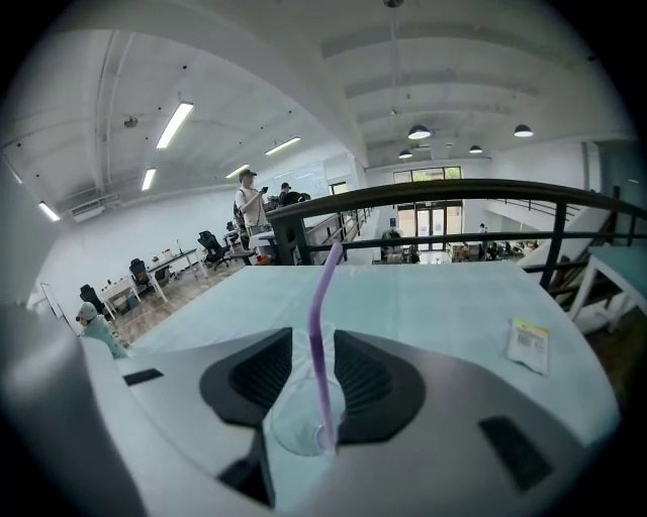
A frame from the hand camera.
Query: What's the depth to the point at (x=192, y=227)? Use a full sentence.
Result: The point at (x=192, y=227) lies at roughly 457.8 cm from the camera.
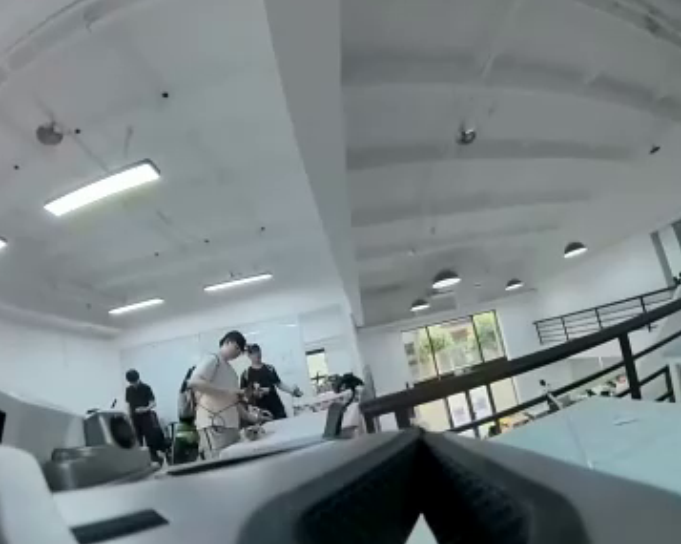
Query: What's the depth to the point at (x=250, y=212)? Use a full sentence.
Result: The point at (x=250, y=212) lies at roughly 447.0 cm from the camera.
